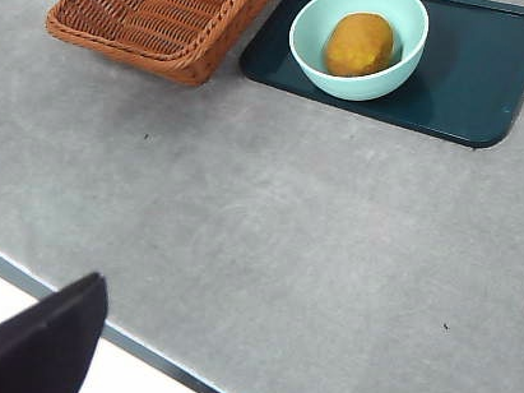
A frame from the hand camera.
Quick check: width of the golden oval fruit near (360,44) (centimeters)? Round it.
About 6 centimeters, judging by the image.
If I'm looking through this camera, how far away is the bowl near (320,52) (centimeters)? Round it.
53 centimeters or so.
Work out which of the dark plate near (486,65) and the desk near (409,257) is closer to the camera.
The desk.
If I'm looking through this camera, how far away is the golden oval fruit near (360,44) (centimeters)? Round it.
49 centimeters, roughly.
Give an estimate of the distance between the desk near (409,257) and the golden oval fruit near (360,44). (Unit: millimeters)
The distance is about 186 millimeters.
